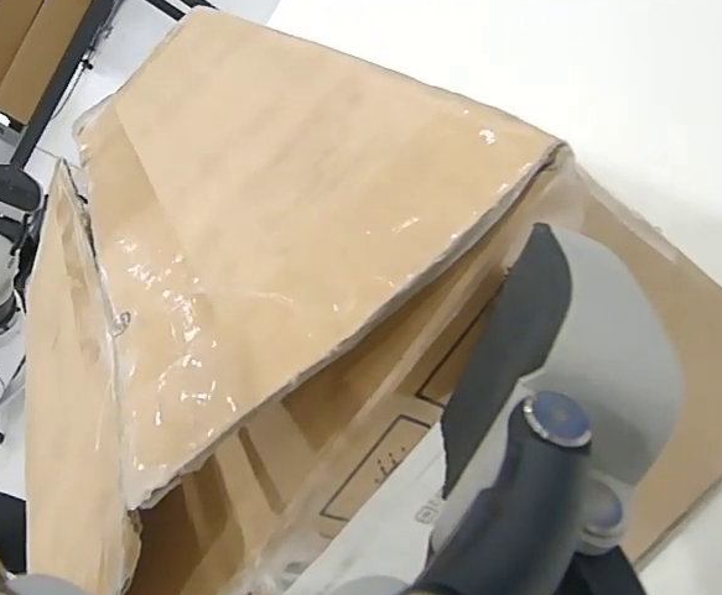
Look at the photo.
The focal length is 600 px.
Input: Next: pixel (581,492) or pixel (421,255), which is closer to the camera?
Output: Pixel (581,492).
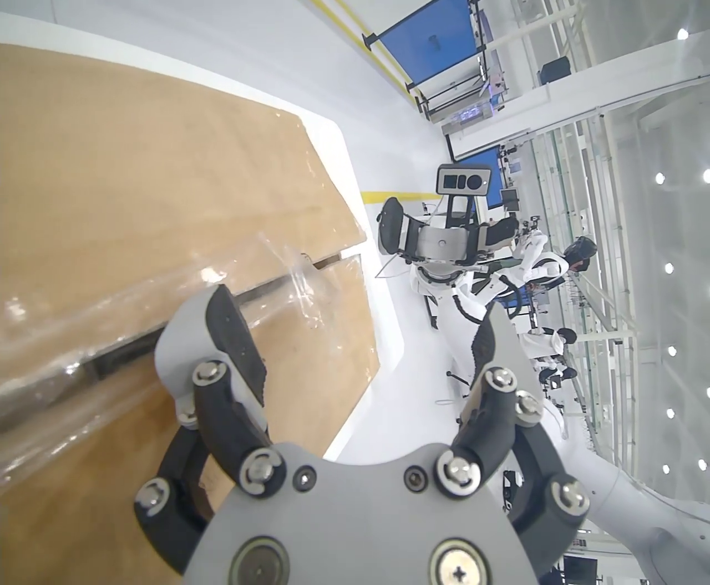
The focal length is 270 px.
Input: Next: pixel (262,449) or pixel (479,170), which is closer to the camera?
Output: Pixel (262,449).
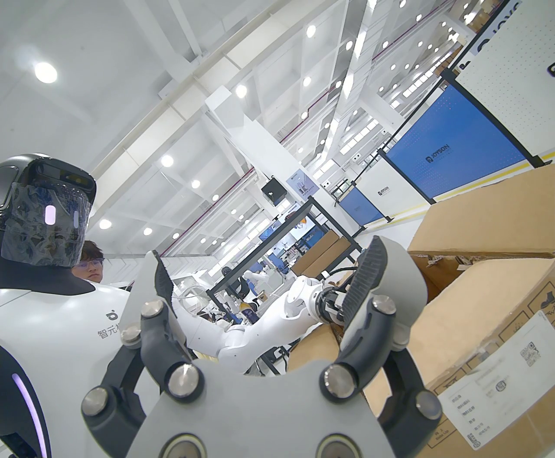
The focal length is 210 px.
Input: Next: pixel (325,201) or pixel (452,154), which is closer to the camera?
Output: Pixel (452,154).
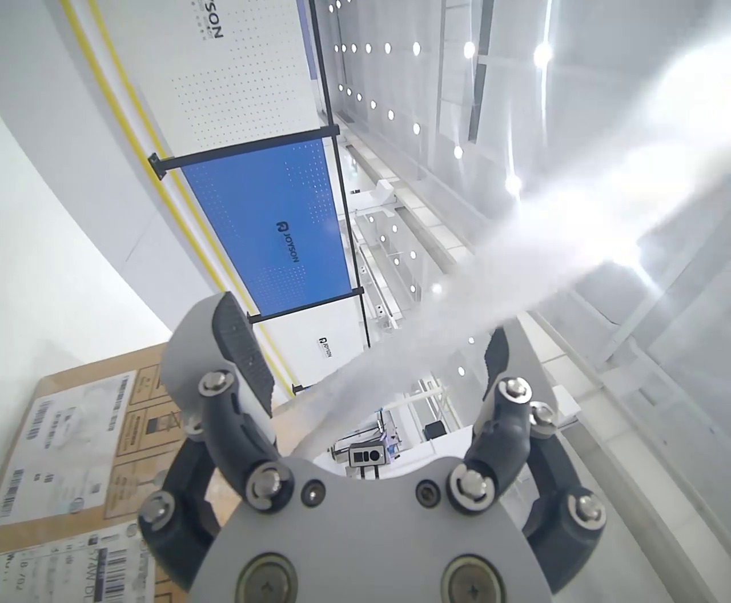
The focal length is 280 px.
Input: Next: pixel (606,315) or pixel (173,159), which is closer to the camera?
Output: Pixel (173,159).
